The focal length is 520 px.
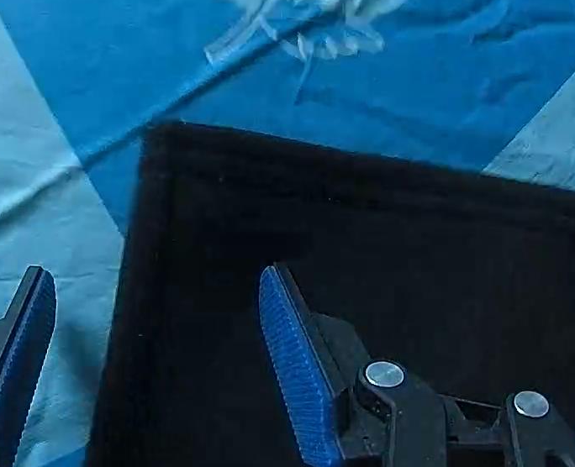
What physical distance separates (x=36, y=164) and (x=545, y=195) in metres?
0.151

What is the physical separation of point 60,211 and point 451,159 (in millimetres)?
111

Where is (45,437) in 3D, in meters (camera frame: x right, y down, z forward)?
(-0.059, 0.056, 0.117)

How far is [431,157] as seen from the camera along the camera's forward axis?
0.478 ft

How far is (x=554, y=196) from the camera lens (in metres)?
0.147

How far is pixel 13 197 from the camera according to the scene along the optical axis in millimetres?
126

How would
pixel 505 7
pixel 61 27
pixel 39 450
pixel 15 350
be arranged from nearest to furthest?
pixel 15 350, pixel 39 450, pixel 61 27, pixel 505 7

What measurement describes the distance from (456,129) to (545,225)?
0.042 metres

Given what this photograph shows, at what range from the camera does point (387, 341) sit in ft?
0.448

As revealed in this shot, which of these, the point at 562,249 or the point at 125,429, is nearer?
the point at 125,429

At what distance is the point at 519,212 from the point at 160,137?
0.108 metres

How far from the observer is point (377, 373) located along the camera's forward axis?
0.087 m

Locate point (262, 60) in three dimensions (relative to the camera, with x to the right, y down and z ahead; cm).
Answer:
(-0.6, -5.0, 14.3)

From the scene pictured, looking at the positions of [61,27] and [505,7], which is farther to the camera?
[505,7]

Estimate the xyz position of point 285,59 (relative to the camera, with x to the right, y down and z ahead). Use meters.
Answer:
(0.000, -0.050, 0.144)

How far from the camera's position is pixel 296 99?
14.3cm

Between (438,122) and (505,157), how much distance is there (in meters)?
0.025

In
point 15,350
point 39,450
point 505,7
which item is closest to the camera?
point 15,350

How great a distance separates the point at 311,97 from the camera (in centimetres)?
14.3

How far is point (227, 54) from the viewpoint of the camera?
5.60 inches

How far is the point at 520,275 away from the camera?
0.146 m

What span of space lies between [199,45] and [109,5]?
0.032 metres
